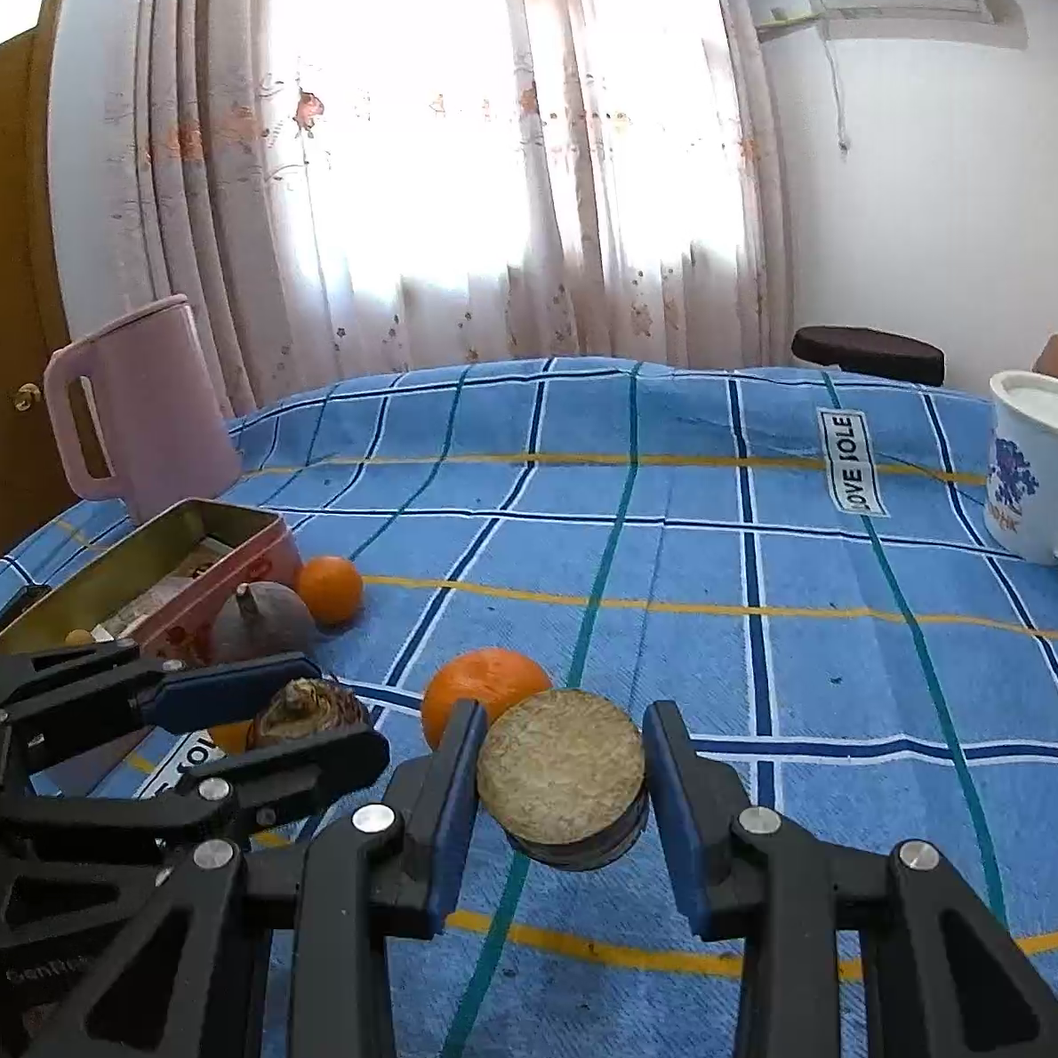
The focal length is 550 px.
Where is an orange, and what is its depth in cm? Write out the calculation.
Position in the image: (498, 677)
Opposite edges: (422, 722), (527, 657)
Size in the image = sqrt((527 - 422)**2 + (722 - 657)**2) = 123 px
Actual size ~ 4.3 cm
Depth = focal length * actual size / size in the image = 550 * 4.3 / 123 = 19.2 cm
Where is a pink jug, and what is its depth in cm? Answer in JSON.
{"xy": [162, 433], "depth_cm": 41.6}
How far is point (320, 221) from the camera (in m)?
0.907
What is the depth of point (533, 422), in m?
0.418
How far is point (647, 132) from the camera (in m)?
1.354
